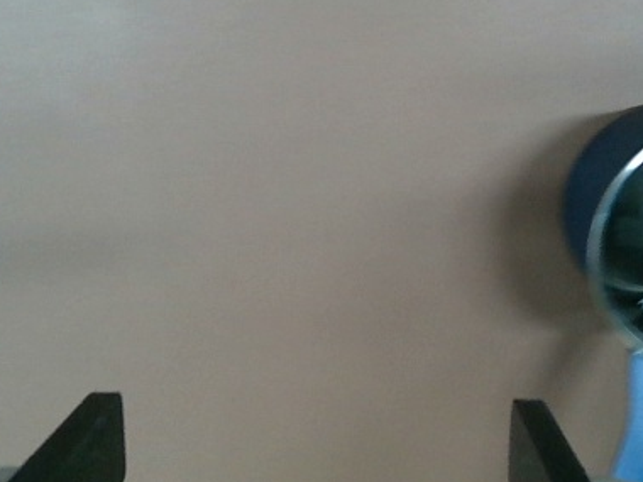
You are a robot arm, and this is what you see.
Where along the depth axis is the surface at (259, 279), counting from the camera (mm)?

I'd estimate 526 mm.

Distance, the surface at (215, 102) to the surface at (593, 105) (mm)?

My estimate is 282 mm.

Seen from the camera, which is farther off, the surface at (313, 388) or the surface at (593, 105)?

The surface at (313, 388) lies farther out.

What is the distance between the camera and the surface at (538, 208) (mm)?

Around 502 mm.

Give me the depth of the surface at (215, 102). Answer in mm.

Close to 483 mm.

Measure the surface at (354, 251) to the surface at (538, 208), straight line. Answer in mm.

147 mm or so.

